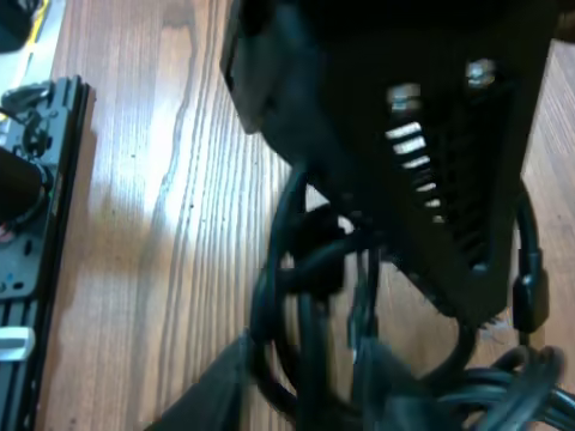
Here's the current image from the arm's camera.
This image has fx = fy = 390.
**Checking: how far is the surface at [213, 193] from my camera right now?
Options: 0.374 m | 0.179 m | 0.780 m | 1.628 m**
0.374 m

**The surface at [151, 405] — depth?
Options: 0.628 m | 1.237 m | 0.319 m**
0.319 m

**Work out whether the surface at [476, 66] or the surface at [6, 123] is the more distant one.
Options: the surface at [6, 123] | the surface at [476, 66]**
the surface at [6, 123]

**What distance separates the surface at [229, 396] from the camera?
Options: 0.129 m | 0.222 m | 0.074 m**
0.074 m

